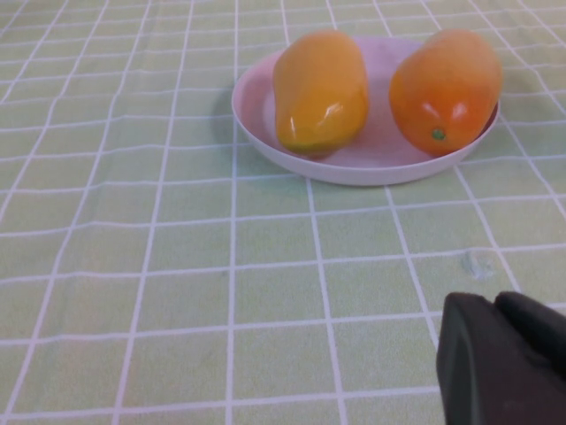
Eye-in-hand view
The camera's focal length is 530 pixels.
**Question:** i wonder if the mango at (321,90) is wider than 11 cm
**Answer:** nope

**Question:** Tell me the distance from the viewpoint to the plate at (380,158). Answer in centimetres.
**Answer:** ~36 cm

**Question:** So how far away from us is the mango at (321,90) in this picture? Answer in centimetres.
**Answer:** ~33 cm

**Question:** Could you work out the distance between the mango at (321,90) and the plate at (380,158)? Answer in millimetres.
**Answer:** ~64 mm

